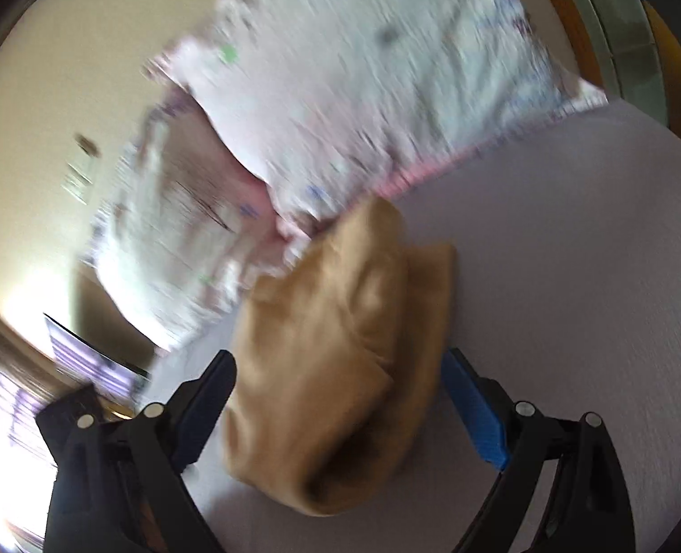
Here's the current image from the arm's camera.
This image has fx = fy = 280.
Quick one: depth of the point at x=214, y=264?
Answer: 15.1 in.
What distance is the point at x=419, y=177 from the camera at?
Answer: 11.6 in.
What's nearer the camera in this picture, the point at x=277, y=510 or the point at x=235, y=255?
Answer: The point at x=277, y=510.
What's the distance to the point at x=373, y=160 from the camera position?
Answer: 11.2 in.
Is the point at x=218, y=461 more distant from the camera than 21 in? Write 1 for yes and 0 for no.
Answer: 0
What's the straight distance from the point at x=419, y=177 over to the point at x=218, y=461?
Answer: 18.2 in.
Please report the distance between the lens and the point at x=440, y=185.
Answer: 11.0 in.
